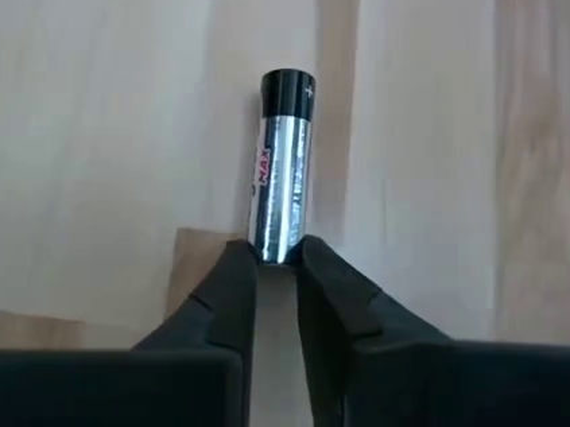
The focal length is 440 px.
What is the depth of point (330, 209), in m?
0.11
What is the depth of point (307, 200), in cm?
11.2
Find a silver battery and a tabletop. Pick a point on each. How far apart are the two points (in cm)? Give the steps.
Silver battery: pixel (279, 170), depth ≈ 9.8 cm
Tabletop: pixel (28, 119), depth ≈ 10.9 cm
Offset in the image plane ≈ 6.3 cm
Depth offset = 10.9 - 9.8 = 1.1 cm
Straight-line distance = √(offset in the image plane² + depth offset²) = √(6.3² + 1.1²) = 6.4 cm
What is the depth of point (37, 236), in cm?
10.4
